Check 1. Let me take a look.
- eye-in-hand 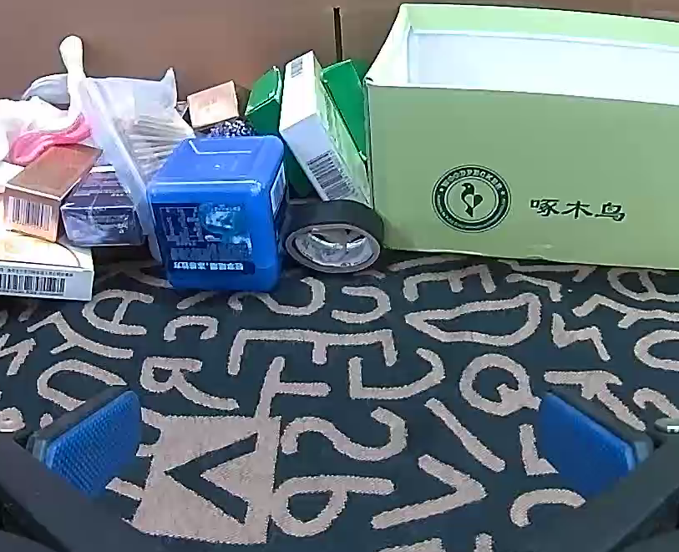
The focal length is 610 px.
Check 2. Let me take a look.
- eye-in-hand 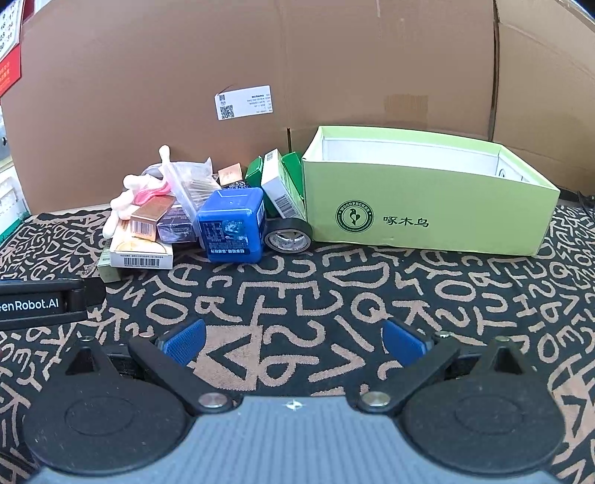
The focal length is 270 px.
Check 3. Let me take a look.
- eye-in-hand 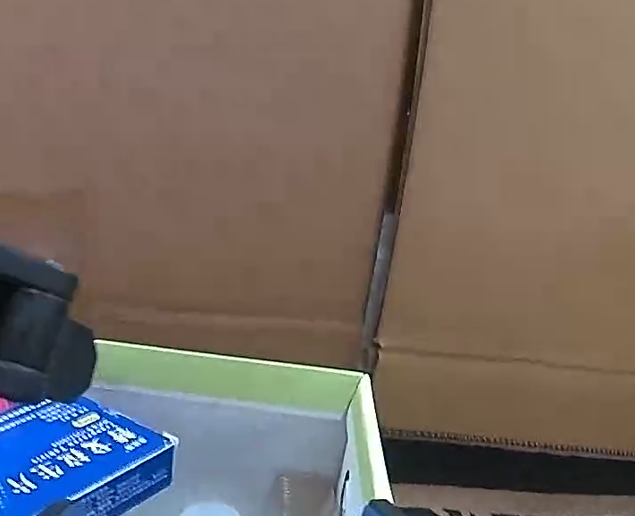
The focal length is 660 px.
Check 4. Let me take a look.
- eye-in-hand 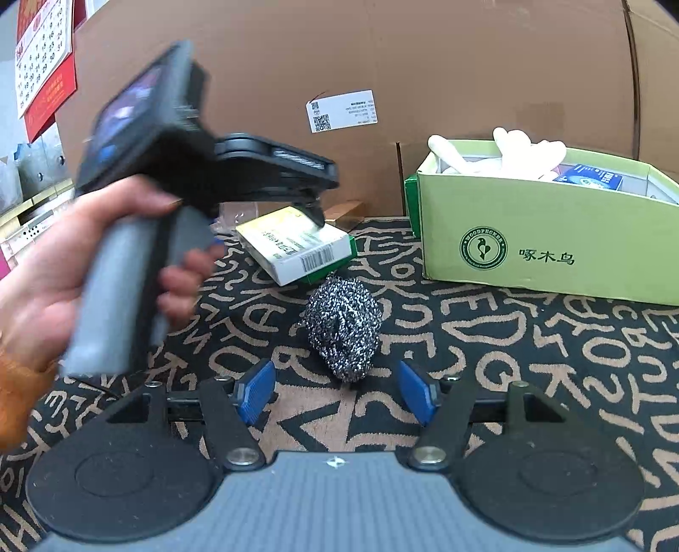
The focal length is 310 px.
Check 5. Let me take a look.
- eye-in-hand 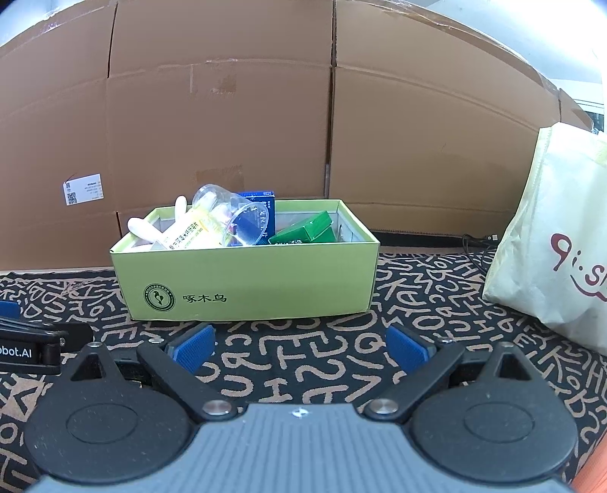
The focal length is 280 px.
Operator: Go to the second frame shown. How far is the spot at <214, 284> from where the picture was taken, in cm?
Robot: 24.6
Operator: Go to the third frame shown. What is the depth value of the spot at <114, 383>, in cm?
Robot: 25.6
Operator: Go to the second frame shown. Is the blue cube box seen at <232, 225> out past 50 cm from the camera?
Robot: No
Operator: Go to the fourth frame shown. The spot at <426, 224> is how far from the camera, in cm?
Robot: 22.5
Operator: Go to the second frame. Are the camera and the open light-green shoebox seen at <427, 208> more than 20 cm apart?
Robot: Yes
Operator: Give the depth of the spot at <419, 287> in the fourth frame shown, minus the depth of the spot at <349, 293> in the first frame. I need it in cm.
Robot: -4.1
